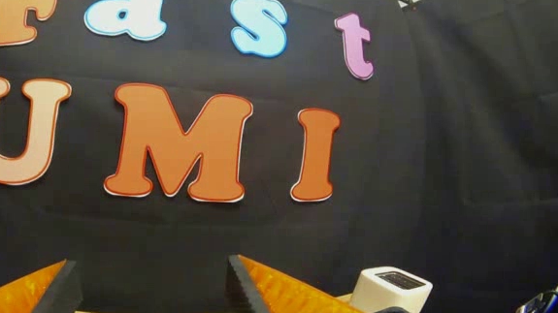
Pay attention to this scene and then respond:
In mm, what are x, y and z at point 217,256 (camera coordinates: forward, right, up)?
(744, -135, -289)

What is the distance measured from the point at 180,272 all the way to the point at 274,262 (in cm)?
25.8

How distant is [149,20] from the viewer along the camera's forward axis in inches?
27.26

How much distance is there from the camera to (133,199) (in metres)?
0.638

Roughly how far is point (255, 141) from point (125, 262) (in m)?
0.464

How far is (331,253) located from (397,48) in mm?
875

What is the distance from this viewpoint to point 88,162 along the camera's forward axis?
589 millimetres

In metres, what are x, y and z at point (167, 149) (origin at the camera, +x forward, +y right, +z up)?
(0.673, -0.254, 0.016)

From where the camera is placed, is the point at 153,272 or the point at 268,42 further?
the point at 268,42

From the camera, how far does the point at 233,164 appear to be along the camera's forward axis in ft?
2.457

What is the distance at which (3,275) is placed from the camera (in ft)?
1.630

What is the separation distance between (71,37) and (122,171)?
41.4cm

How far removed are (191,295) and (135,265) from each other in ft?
0.601

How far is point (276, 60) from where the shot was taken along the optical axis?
2.757 ft

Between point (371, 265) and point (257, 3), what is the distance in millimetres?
1006

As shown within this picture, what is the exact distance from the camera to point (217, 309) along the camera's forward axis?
762mm

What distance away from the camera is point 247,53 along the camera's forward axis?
0.806 m

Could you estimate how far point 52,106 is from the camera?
0.544 m

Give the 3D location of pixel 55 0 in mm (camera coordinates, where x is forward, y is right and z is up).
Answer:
(570, -562, 489)

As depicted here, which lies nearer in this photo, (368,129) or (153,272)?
(153,272)
